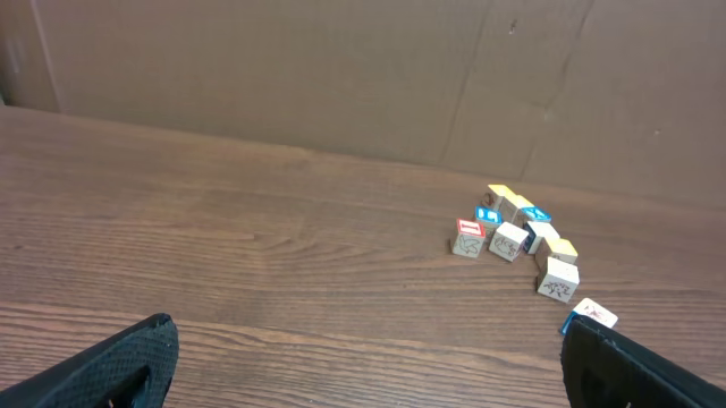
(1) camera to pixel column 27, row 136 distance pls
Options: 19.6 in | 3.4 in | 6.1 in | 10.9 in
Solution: 19.6 in
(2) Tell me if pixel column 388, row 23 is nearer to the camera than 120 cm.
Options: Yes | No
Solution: Yes
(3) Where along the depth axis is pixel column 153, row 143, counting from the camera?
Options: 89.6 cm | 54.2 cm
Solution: 54.2 cm
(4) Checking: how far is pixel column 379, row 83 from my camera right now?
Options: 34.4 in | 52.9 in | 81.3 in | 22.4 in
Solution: 22.4 in
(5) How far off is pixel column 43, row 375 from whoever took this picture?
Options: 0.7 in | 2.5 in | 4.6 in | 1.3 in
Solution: 2.5 in
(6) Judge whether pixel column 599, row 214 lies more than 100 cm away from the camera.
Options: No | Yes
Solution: No
